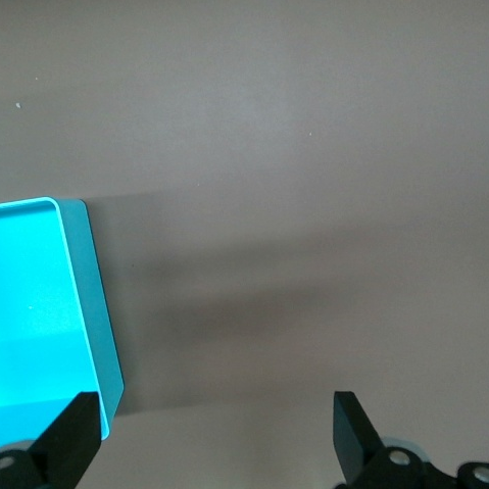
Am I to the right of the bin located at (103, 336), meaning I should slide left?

yes

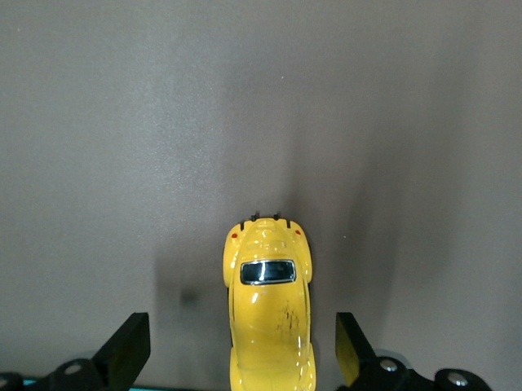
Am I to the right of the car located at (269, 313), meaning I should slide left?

no

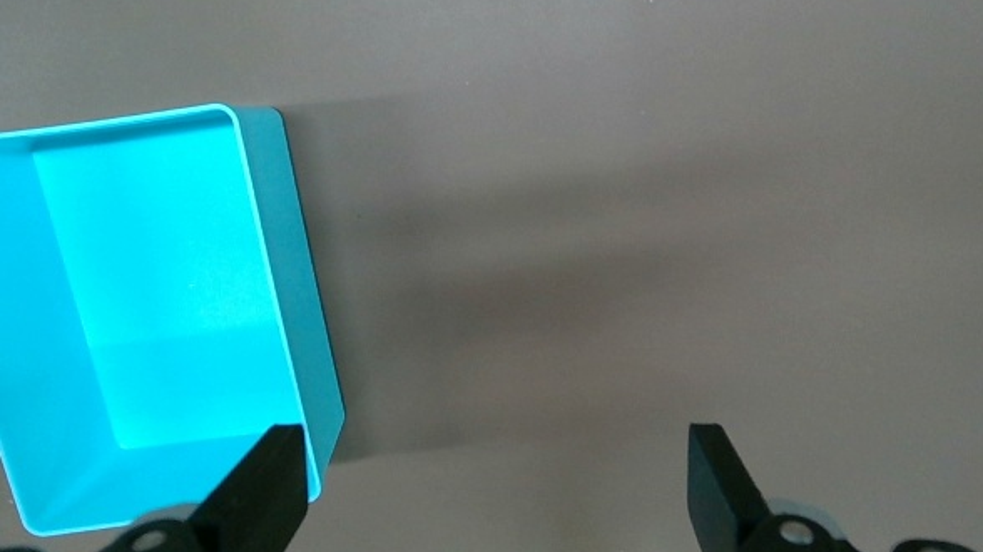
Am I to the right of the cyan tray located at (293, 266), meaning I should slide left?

yes

